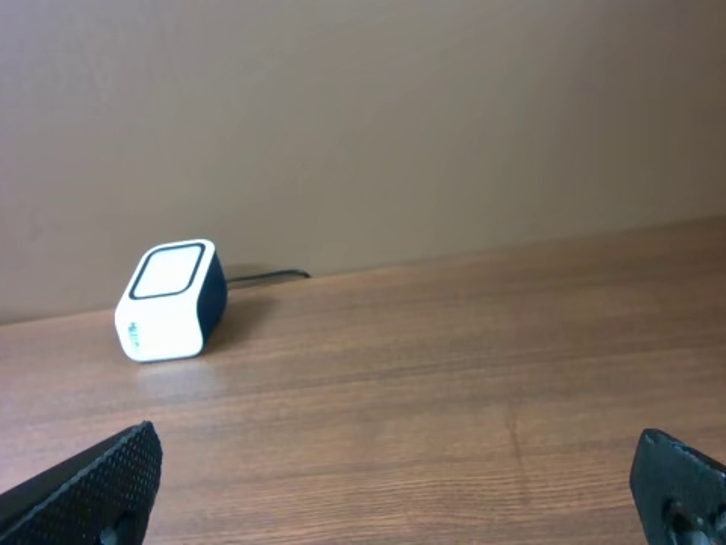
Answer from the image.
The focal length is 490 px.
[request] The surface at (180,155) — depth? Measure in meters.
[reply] The depth of the surface at (180,155) is 0.594 m.
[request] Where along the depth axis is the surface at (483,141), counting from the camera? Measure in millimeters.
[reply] Relative to the camera, the surface at (483,141) sits at a depth of 567 mm.
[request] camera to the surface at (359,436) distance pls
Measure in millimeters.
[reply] The surface at (359,436) sits 367 mm from the camera.
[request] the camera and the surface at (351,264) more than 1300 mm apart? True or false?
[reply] false
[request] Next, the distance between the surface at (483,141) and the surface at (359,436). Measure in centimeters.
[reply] The segment joining the surface at (483,141) and the surface at (359,436) has a length of 37.0 cm.
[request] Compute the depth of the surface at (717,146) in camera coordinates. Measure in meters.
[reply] The distance between the lens and the surface at (717,146) is 0.553 m.
